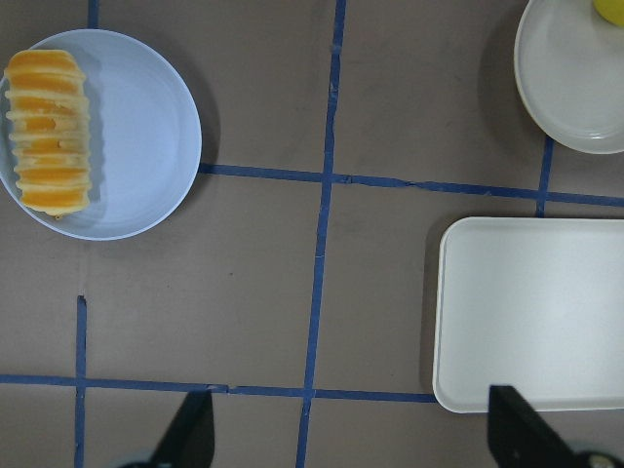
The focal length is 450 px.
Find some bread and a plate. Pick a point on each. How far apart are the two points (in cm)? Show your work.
Bread: at (49, 114), depth ≈ 40.9 cm
Plate: at (143, 126), depth ≈ 46.1 cm
Gap across the image ≈ 6.7 cm
Depth gap = 46.1 − 40.9 = 5.2 cm
Distance = √(gap across the image² + depth gap²) = √(6.7² + 5.2²) = 8.5 cm
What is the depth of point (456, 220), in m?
0.495
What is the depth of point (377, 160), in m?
0.482
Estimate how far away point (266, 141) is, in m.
0.473
